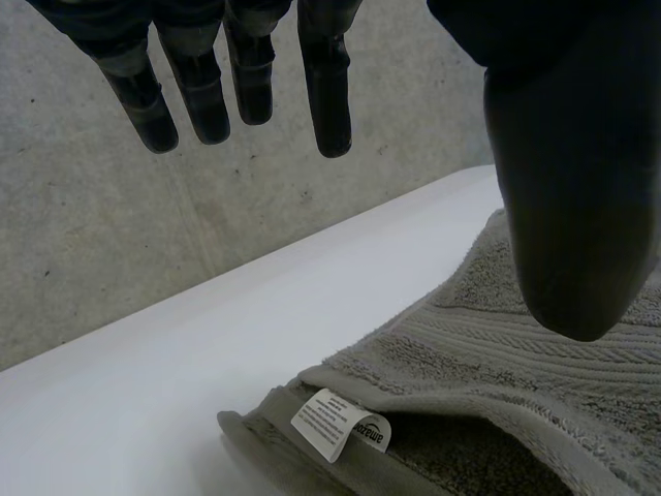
### Depth to the spot at (x=5, y=335), please.
Roughly 530 millimetres

### Estimate the distance between the camera and the spot at (x=217, y=286).
Roughly 614 millimetres

### Quick one: depth of the spot at (x=52, y=421)?
Roughly 345 millimetres

### Depth reading at the spot at (x=45, y=131)?
Roughly 540 millimetres

### The spot at (x=383, y=190) is how far from the camera?
Roughly 861 millimetres

### From the camera, how far is the spot at (x=385, y=229)?
Roughly 635 millimetres

### How far does the spot at (x=241, y=127) lie from the point of view of this shot?
Roughly 684 millimetres

